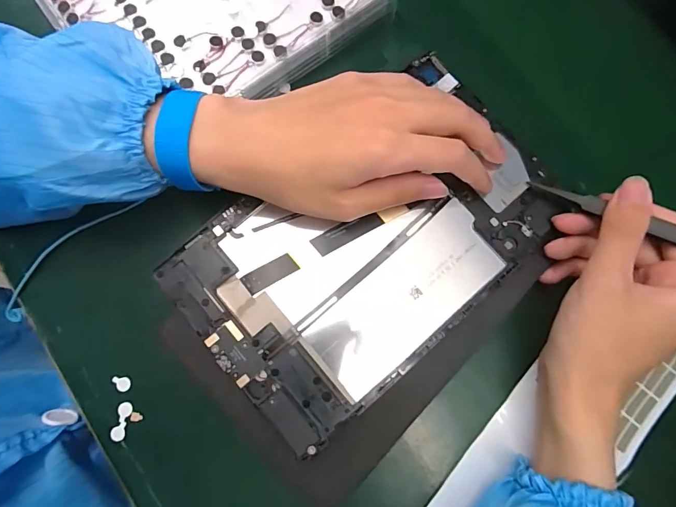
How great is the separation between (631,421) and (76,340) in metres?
0.372

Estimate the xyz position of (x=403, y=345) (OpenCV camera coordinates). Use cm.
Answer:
(4.0, 5.7, 25.1)

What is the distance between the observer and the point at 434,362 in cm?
25.3

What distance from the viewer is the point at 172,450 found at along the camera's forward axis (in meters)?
0.261

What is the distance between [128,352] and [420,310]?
0.195 meters

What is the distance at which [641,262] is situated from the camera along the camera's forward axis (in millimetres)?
243

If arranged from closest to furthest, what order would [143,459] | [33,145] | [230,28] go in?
1. [33,145]
2. [143,459]
3. [230,28]

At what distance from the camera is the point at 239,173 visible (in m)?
0.227

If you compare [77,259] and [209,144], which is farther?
[77,259]

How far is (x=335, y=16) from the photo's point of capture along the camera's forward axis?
291 millimetres

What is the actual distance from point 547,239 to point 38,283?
0.340 meters

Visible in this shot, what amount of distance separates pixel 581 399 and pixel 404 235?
5.23 inches

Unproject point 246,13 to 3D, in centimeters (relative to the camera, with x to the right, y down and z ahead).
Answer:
(-6.5, -17.0, 28.8)

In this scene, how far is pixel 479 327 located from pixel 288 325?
12.2cm

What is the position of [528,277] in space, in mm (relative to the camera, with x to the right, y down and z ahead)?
(123, 16, 262)

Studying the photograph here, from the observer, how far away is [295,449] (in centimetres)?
23.8

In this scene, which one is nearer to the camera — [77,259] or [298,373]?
[298,373]

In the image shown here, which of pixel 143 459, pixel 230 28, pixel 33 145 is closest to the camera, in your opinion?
pixel 33 145

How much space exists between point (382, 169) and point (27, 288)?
250mm

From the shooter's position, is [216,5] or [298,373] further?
[216,5]

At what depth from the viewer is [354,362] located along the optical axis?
249 millimetres

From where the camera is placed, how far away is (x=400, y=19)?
0.320 m

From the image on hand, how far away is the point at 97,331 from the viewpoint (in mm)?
273
